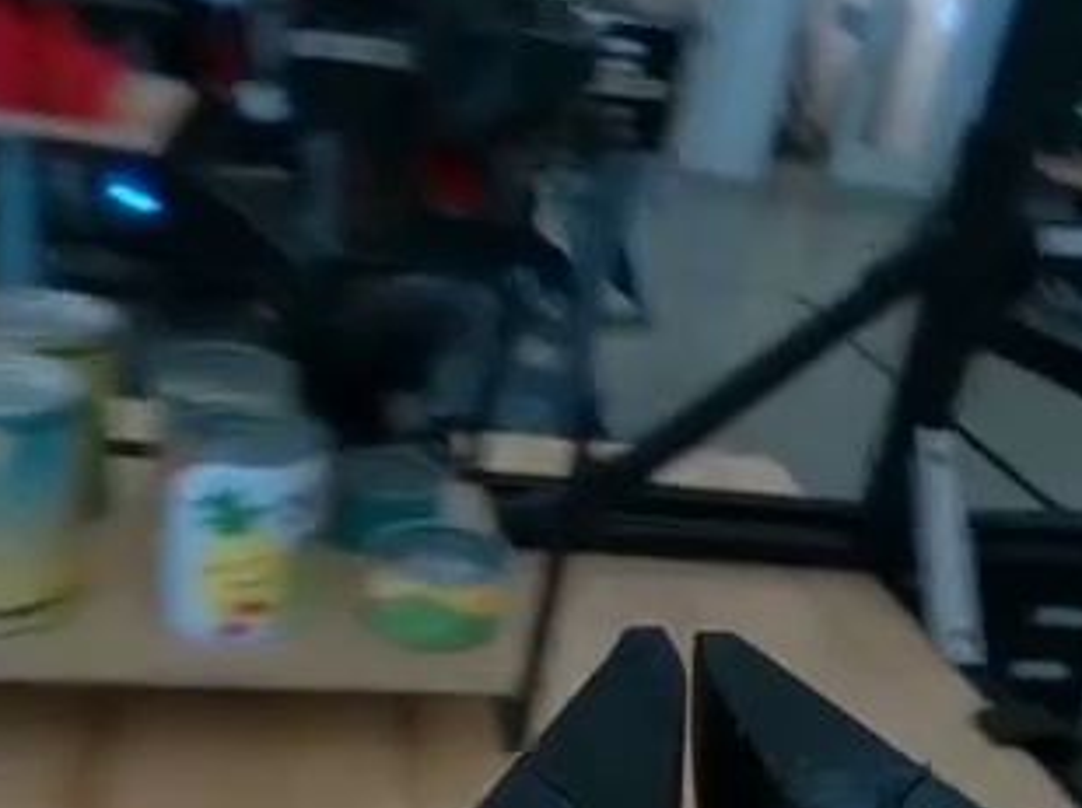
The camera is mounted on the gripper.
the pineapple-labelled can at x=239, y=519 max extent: 9.8 cm
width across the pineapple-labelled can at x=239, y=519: 6.3 cm
